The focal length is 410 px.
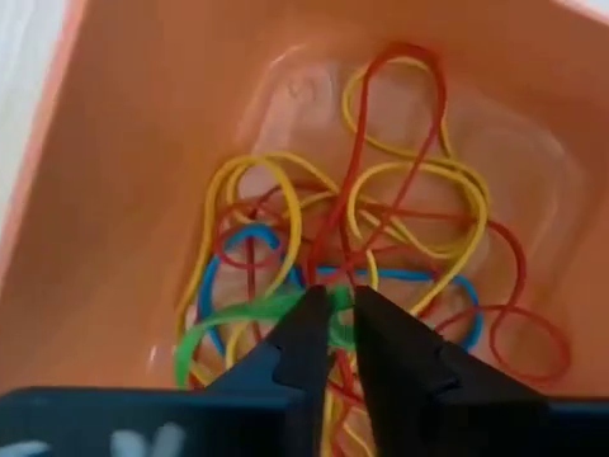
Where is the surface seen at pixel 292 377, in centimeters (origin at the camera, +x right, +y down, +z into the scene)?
(-0.2, 2.2, 6.0)

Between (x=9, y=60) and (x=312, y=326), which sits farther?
(x=9, y=60)

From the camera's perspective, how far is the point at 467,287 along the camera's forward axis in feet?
0.472

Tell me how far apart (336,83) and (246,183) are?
0.045 meters

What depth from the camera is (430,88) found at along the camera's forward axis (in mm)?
136

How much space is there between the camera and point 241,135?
13.9 centimetres

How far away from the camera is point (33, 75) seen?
136mm

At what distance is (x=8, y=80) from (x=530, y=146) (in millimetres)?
179

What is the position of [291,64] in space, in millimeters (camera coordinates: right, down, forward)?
(-4, -54, 135)

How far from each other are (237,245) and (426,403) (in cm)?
9.7

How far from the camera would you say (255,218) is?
14.3 centimetres

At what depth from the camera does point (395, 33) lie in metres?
0.124

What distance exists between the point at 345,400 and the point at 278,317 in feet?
0.130

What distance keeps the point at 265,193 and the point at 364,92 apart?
47 mm

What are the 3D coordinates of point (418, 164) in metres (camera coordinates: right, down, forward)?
(0.037, -0.021, 0.136)

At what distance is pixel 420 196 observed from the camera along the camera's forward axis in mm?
141

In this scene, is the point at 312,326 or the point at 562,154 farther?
the point at 562,154

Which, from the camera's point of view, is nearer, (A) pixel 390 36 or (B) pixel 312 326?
(B) pixel 312 326

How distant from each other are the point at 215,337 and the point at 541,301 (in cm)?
11.4

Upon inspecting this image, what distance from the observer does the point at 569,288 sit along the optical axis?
13.6cm

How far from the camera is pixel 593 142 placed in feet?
0.417
